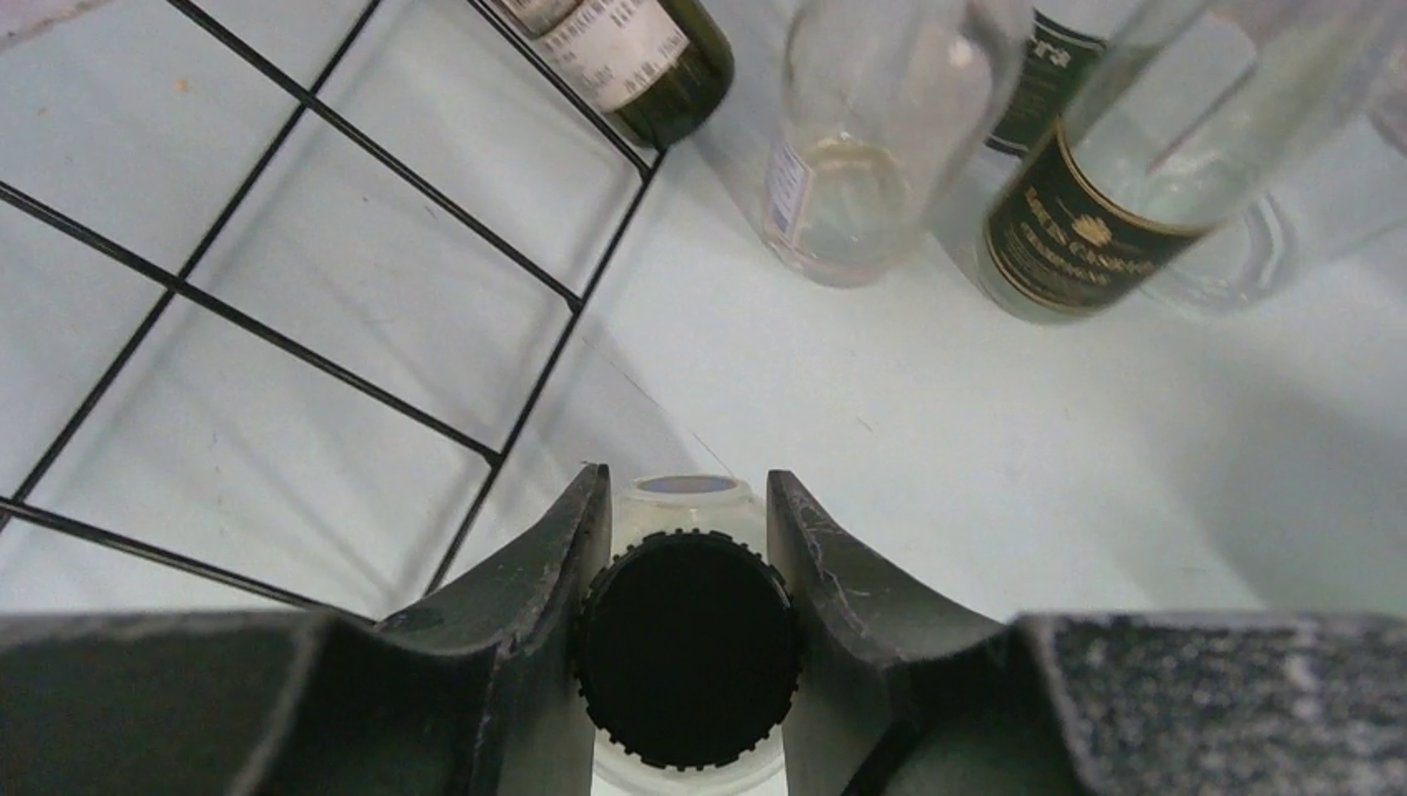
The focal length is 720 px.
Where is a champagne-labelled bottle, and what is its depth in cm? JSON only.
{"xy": [1198, 111], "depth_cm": 23.7}
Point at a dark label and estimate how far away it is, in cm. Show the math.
Pixel: (1077, 249)
Edges: (1011, 184), (1142, 280)
Size in the image = √((1142 − 1011)² + (280 − 184)²) = 162 px
Actual size ≈ 7.1 cm
Depth = focal length × actual size / size in the image = 720 × 7.1 / 162 = 31.6 cm
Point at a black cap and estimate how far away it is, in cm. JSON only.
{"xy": [686, 630], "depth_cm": 8.6}
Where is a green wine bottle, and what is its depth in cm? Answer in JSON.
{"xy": [637, 50], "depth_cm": 32.7}
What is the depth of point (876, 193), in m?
0.295
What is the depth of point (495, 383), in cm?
35.9
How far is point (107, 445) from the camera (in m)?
0.343
